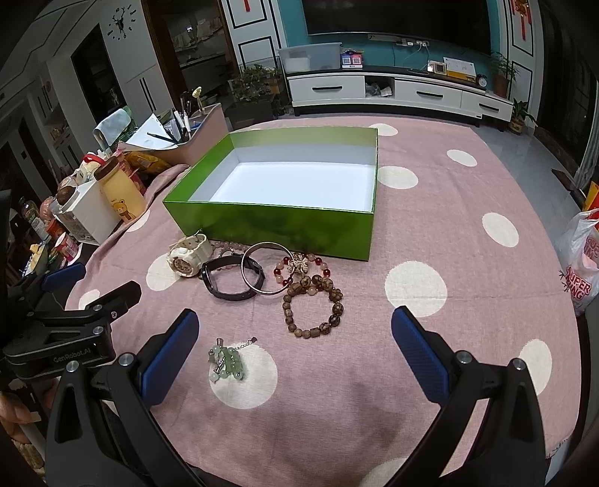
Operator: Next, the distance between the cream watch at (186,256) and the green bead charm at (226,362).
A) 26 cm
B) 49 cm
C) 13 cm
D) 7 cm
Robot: C)
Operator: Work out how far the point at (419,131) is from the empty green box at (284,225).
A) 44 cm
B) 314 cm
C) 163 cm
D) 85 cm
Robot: A)
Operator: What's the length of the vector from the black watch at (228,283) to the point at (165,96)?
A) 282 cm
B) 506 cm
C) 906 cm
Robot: A)
